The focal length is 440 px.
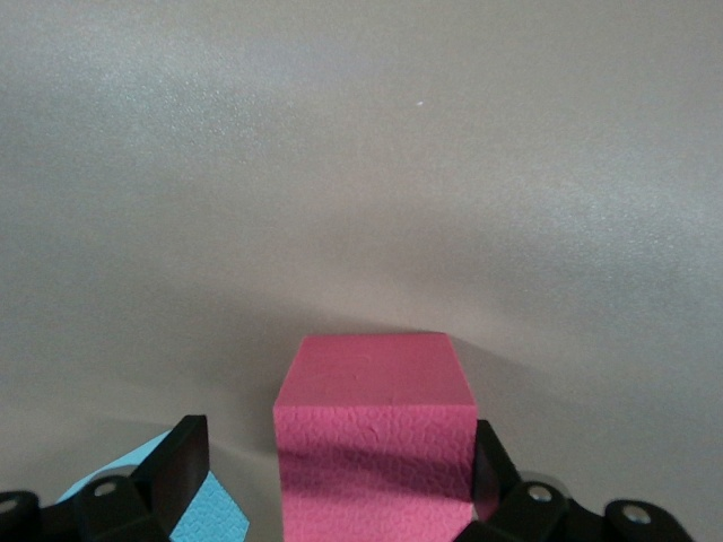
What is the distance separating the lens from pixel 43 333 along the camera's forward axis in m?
0.190

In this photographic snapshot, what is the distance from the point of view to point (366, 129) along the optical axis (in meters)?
0.166

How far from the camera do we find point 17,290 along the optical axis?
0.186m

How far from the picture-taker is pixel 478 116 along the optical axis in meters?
0.163

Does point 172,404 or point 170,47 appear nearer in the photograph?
point 170,47

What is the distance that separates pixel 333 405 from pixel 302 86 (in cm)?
11.6

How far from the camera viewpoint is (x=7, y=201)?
178 mm

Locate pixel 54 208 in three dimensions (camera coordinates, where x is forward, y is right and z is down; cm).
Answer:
(17.8, -12.7, -2.8)

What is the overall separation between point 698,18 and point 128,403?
271mm

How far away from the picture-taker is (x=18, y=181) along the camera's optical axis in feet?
0.577

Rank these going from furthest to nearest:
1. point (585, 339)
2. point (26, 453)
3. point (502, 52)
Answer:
point (26, 453) → point (585, 339) → point (502, 52)

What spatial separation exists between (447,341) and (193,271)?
0.107 m

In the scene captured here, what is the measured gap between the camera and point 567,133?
16.3cm

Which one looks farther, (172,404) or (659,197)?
(172,404)

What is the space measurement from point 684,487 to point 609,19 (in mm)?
196

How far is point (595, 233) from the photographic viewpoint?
0.558ft

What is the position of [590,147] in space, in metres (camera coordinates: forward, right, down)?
(0.163, 0.085, -0.048)
